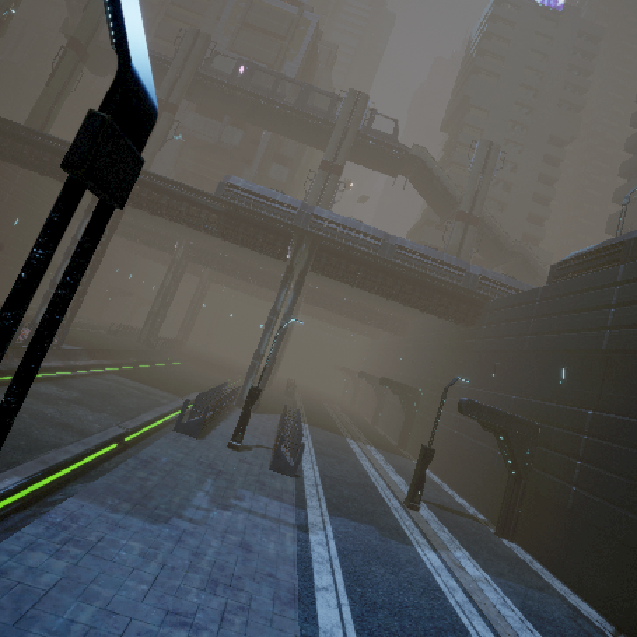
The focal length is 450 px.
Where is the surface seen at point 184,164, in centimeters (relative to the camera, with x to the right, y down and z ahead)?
(-1645, -1921, 5453)

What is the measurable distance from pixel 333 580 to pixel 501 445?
11.9 meters

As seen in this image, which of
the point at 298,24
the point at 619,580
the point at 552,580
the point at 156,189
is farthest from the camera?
the point at 298,24

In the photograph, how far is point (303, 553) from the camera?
1118 cm

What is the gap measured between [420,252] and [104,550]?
2516 centimetres

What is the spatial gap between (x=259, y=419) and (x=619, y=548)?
1873cm

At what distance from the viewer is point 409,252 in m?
29.8

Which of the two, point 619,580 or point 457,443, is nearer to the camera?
point 619,580

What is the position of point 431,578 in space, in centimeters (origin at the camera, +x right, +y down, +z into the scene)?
(302, 673, 1235)

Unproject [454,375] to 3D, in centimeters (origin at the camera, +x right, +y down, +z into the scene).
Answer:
(981, 395, 3216)

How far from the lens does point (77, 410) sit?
20.7 m

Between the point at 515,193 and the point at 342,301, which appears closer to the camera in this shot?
the point at 342,301

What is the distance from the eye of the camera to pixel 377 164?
46.8 metres

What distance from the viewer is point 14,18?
2622 inches

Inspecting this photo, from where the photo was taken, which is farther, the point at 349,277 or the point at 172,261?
the point at 172,261

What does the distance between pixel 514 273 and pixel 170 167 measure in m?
42.1

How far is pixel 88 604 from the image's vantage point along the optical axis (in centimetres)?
706

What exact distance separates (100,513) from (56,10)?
84.9 metres

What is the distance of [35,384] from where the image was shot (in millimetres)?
22706

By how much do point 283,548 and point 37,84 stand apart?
8052 centimetres

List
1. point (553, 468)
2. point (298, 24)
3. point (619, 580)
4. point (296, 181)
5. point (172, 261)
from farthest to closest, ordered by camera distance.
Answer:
point (296, 181) > point (298, 24) > point (172, 261) > point (553, 468) > point (619, 580)

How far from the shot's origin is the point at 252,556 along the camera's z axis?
10.2 meters

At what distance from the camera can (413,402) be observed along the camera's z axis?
122ft
